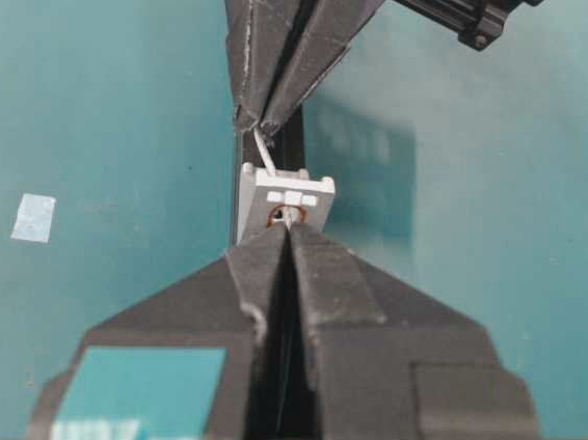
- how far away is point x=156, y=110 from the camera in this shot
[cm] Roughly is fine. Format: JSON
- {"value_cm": 25}
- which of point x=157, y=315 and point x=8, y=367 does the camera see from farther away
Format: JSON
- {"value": "point x=8, y=367"}
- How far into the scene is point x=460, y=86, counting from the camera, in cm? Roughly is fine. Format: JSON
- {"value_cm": 30}
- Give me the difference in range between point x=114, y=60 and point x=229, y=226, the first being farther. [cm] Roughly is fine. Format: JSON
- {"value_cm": 4}
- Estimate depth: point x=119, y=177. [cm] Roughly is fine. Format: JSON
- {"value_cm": 23}
